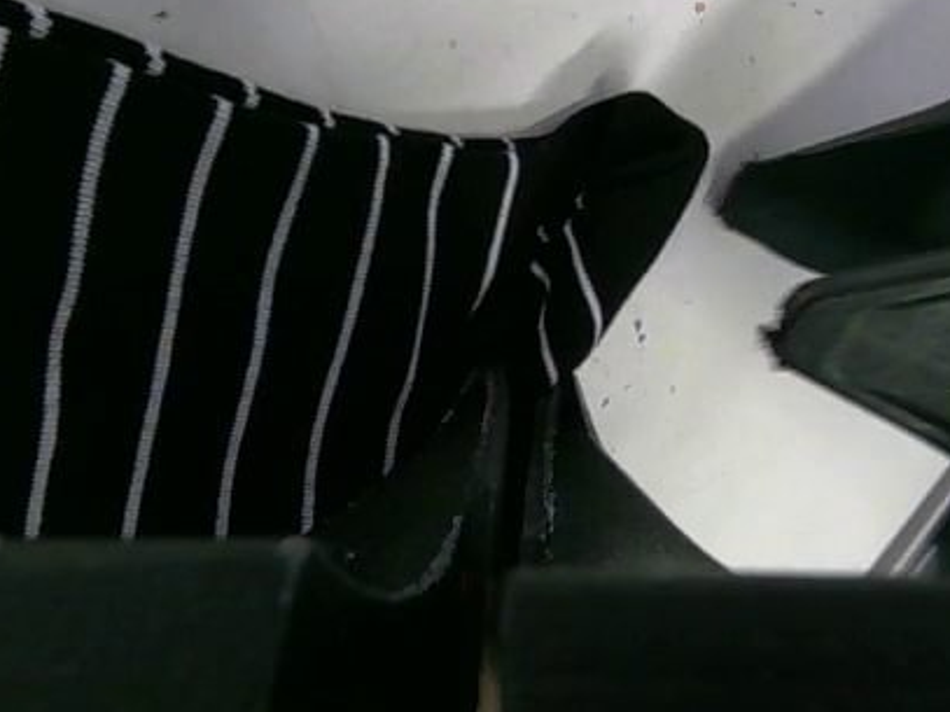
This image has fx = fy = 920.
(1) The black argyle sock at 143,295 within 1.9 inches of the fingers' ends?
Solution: nope
